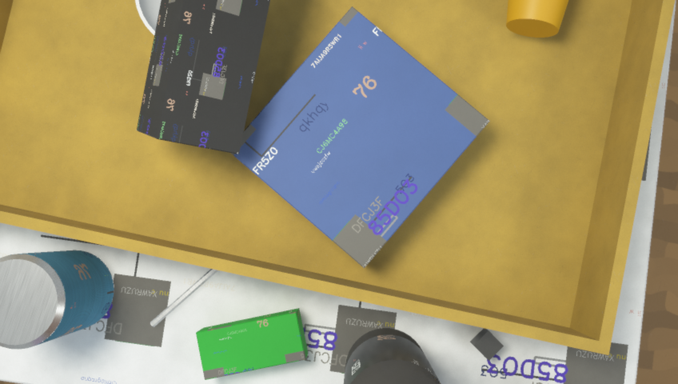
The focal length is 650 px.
- Tell me the distance between the camera and the can seen at (51, 295).
- 19.6 inches
- How far does the camera sit from the spot at pixel (273, 31)?
- 24.3 inches
- Find the distance between the spot at pixel (344, 22) and the box seen at (252, 344).
- 11.6 inches
